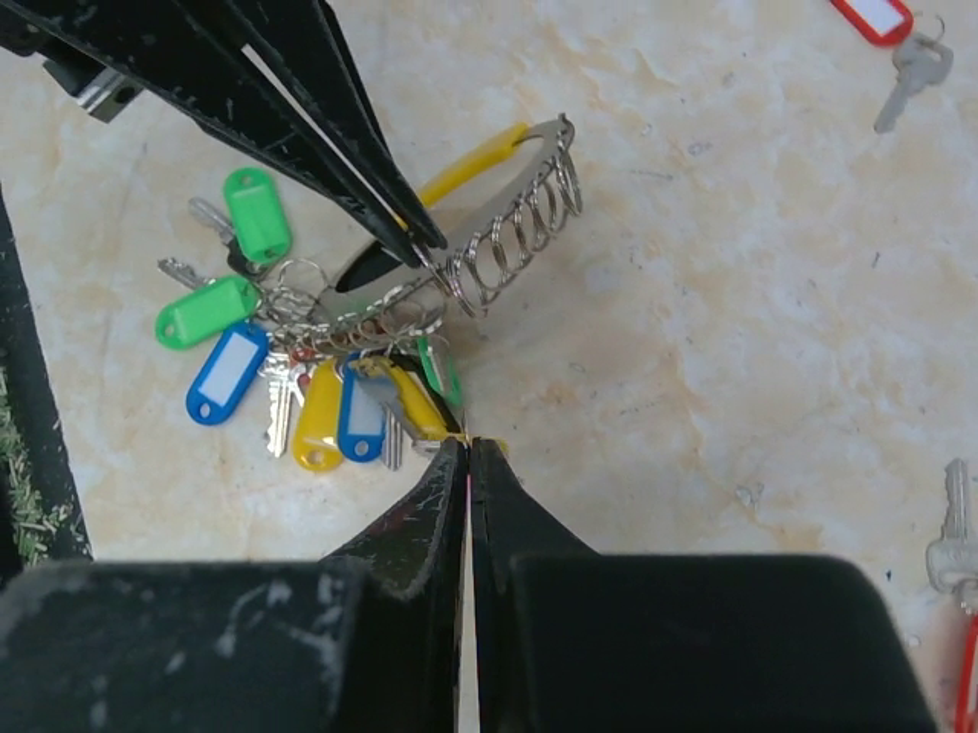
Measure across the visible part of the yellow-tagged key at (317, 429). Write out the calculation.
Actual span: about 4.2 cm
Edge pixels: (316, 370), (318, 471)
Span in pixels = sqrt((318 - 316)^2 + (471 - 370)^2) = 101 px
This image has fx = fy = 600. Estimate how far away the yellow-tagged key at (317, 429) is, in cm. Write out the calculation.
Distance from the camera = focal length * actual span / span in pixels = 600 * 4.2 / 101 = 25.0 cm
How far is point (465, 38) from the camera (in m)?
0.284
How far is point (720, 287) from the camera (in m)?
0.259
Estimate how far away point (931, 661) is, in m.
0.231
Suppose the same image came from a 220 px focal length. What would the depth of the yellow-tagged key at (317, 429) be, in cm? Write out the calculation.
Distance from the camera = focal length * actual span / span in pixels = 220 * 4.2 / 101 = 9.1 cm
